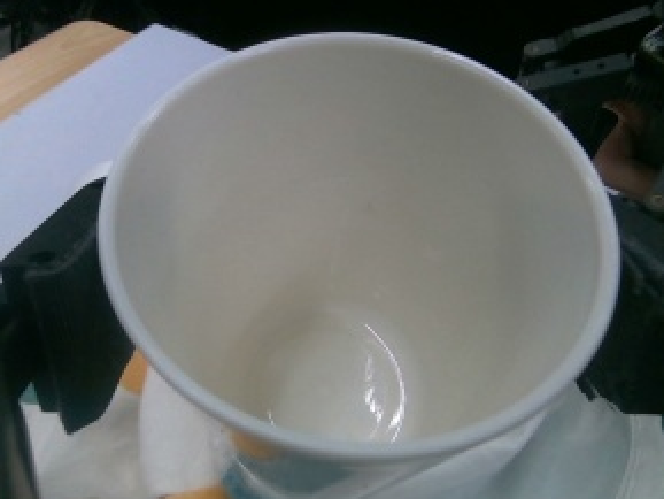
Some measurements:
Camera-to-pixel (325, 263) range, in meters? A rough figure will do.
0.13
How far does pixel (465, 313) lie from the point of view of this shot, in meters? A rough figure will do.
0.11
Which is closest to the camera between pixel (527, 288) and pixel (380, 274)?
pixel (527, 288)
